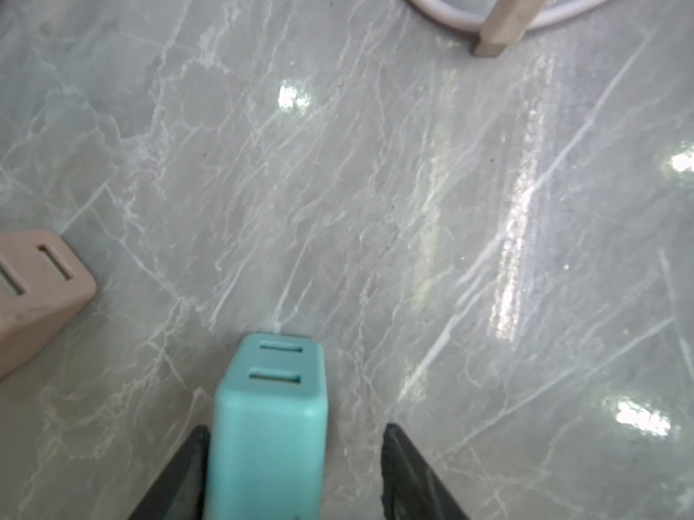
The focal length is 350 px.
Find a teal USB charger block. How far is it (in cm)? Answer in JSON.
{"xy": [269, 418], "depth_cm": 7.2}
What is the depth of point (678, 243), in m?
0.106
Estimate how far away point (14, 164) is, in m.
0.112
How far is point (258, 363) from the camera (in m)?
0.088
